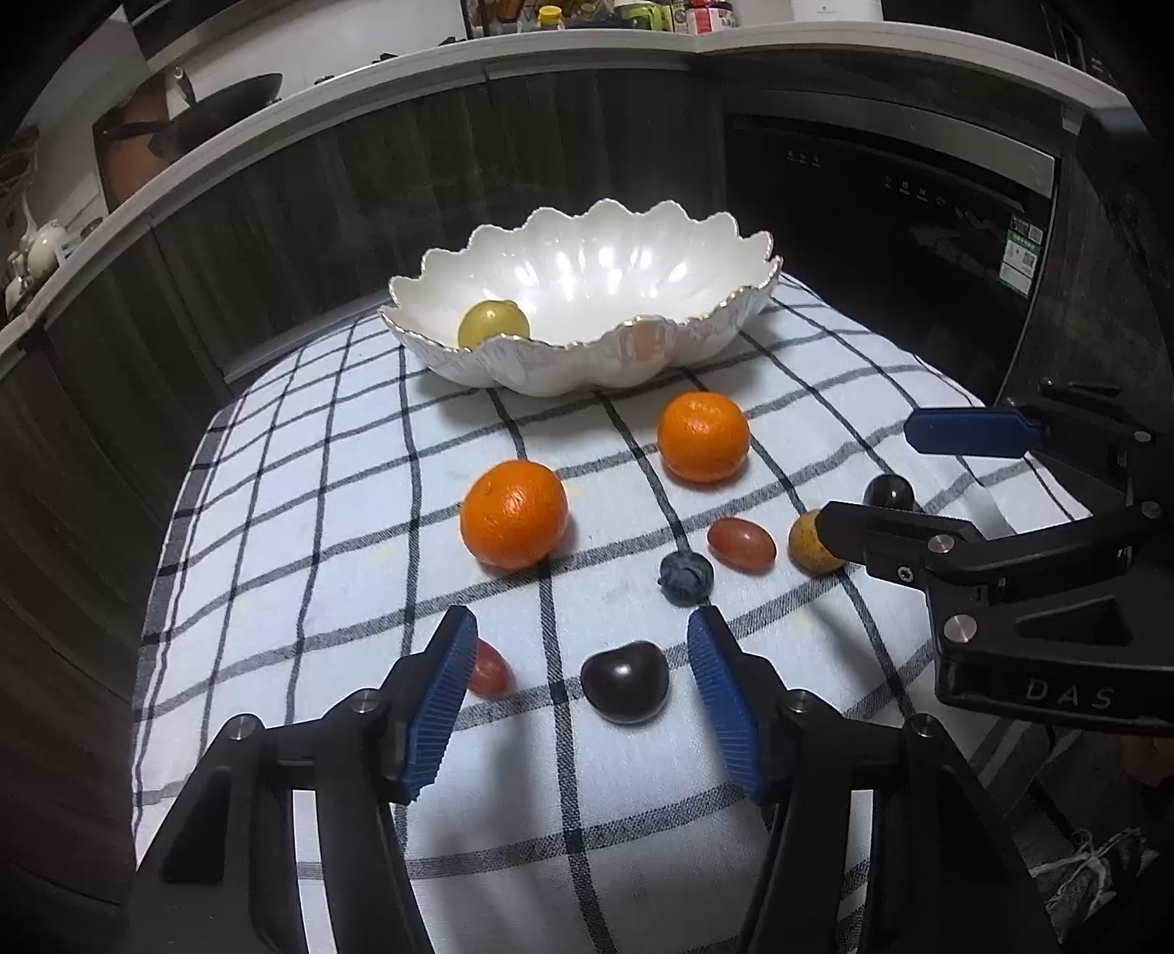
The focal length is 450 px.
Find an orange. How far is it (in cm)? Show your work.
Location: (515, 508)
Edges: (484, 562), (544, 467)
Size in the image = √((544 − 484)² + (562 − 467)²) = 112 px
Actual size ≈ 4.5 cm
Distance from the camera = focal length × actual size ÷ size in the image = 450 × 4.5 ÷ 112 = 18.1 cm
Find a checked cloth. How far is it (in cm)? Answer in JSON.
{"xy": [315, 558], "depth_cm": 20.9}
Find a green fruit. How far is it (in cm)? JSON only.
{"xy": [486, 319], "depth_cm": 26.3}
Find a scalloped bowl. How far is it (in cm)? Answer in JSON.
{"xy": [621, 293], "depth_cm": 36.7}
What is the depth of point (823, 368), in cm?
25.7
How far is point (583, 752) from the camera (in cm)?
13.5
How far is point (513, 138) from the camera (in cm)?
53.9
